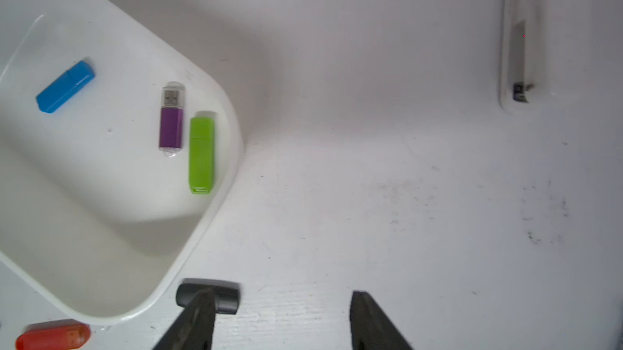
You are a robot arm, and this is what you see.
**Question:** What's the planar correction from the current tool axis to the blue drive located at (78, 75) in inches?
**Answer:** Left: 6.6 inches, up: 1.8 inches.

**Question:** Determine the vertical component, in the gripper camera image, of the green usb flash drive located at (202, 124)'s offset from the gripper's pointing line. [inches]
**Answer:** Up: 0.5 inches.

**Question:** You're looking through the wrist camera. How would you move to aim straight at the purple usb flash drive located at (173, 93) in inches?
**Answer:** Left: 3.3 inches, up: 1.3 inches.

